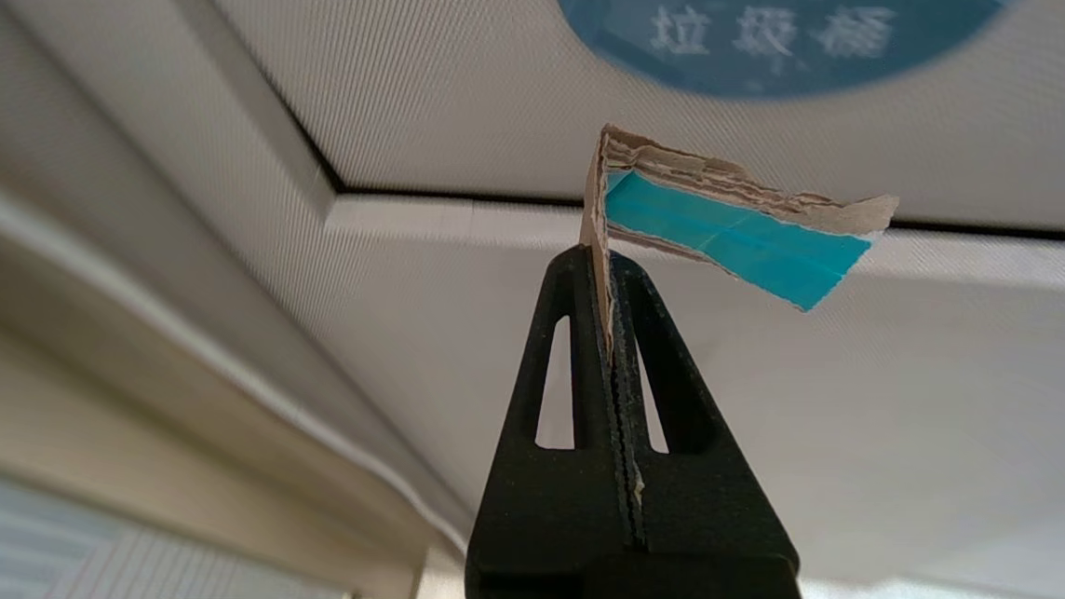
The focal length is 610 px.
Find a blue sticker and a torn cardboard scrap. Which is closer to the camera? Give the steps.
Blue sticker: at (738, 24), depth ≈ 14.1 cm
Torn cardboard scrap: at (767, 243), depth ≈ 11.6 cm
Compare the depths: 11.6 < 14.1
Closer to the camera: torn cardboard scrap
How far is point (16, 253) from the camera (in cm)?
19.5
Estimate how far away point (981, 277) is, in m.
0.194
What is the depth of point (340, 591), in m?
0.556
